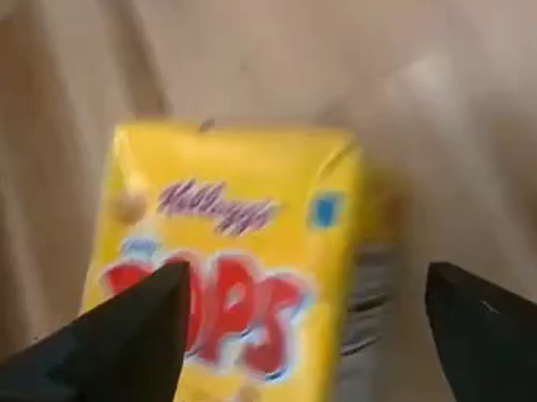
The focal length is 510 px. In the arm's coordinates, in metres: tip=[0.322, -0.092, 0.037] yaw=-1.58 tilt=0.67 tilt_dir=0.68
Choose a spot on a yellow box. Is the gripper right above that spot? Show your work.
Yellow box: pixel (226, 303)
Spot straight below the gripper: (328, 286)
Offset right in the image ≈ -0.025 m
Offset up in the image ≈ -0.004 m
Image right, in the arm's axes = (cos(yaw), sin(yaw)) = (cos(-1.58), sin(-1.58)) = (-0.009, -1.000)
Image up, in the arm's axes = (-sin(yaw), cos(yaw)) = (1.000, -0.009)
Move = offset right · image right + offset up · image up = -0.025 · (-0.009, -1.000) + (-0.004) · (1.000, -0.009) = (-0.004, 0.025) m
Goal = tip + move = (0.322, -0.092) + (-0.004, 0.025) = (0.318, -0.067) m
Distance to move = √((-0.004)² + 0.025²) = 0.025 m
Lined up (within 0.02 m)? 0.025 ≥ 0.02, so no
